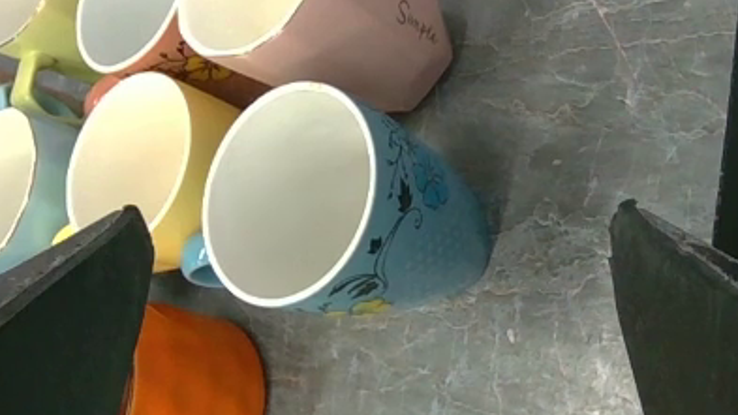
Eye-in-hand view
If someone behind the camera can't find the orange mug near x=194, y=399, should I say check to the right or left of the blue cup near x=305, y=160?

Left.

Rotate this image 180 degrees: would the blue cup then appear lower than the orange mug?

Yes.

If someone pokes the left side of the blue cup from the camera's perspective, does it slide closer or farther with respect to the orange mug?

Farther.

